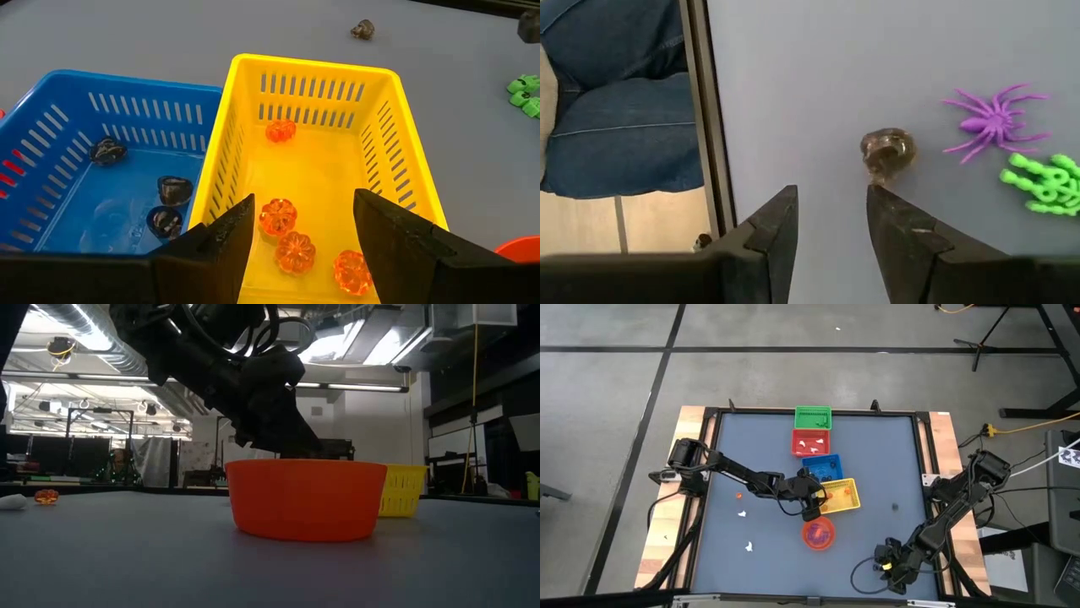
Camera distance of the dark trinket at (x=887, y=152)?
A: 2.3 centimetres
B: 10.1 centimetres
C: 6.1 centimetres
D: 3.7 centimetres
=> B
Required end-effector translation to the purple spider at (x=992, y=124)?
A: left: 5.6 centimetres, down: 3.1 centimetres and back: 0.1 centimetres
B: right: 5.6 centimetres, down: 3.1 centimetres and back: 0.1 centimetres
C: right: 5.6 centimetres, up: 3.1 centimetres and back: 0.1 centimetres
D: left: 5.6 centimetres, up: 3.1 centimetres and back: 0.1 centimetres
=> C
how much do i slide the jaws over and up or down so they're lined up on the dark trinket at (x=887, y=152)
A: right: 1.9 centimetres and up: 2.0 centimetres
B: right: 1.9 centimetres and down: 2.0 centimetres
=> A
